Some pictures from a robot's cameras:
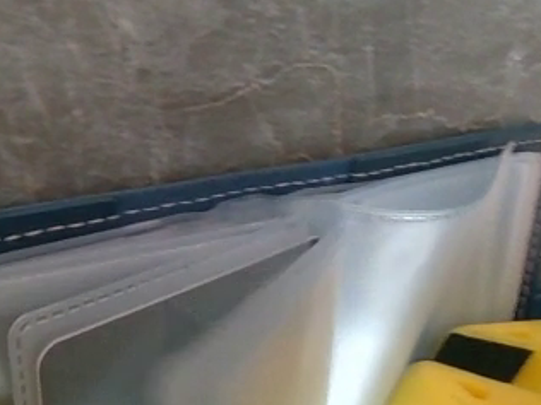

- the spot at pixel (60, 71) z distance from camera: 0.087 m.
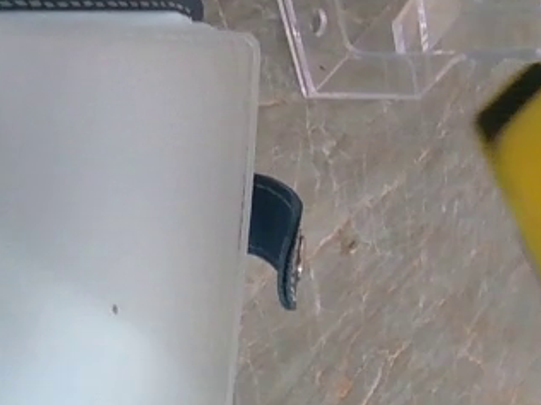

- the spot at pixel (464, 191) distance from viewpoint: 0.320 m.
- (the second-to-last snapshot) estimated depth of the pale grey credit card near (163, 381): 0.099 m.
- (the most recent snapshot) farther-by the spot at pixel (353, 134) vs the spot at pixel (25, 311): 0.102 m.
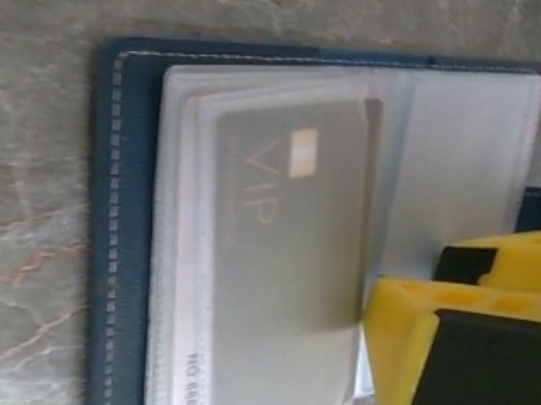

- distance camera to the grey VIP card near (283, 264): 0.164 m.
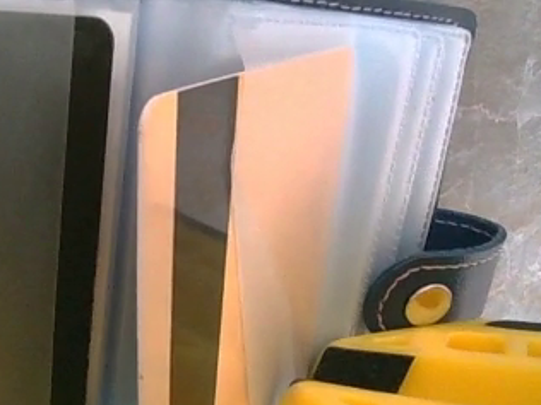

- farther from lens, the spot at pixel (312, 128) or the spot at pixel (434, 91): The spot at pixel (434, 91).
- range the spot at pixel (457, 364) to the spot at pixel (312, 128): 0.049 m.
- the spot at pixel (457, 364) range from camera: 0.122 m.
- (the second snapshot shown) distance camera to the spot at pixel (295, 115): 0.196 m.
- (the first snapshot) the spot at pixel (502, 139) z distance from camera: 0.146 m.
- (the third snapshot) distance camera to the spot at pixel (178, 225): 0.141 m.
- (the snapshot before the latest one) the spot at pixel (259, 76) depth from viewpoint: 0.152 m.
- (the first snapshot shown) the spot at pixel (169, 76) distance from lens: 0.097 m.
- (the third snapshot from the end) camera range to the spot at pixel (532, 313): 0.482 m.
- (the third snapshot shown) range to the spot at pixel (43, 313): 0.134 m.
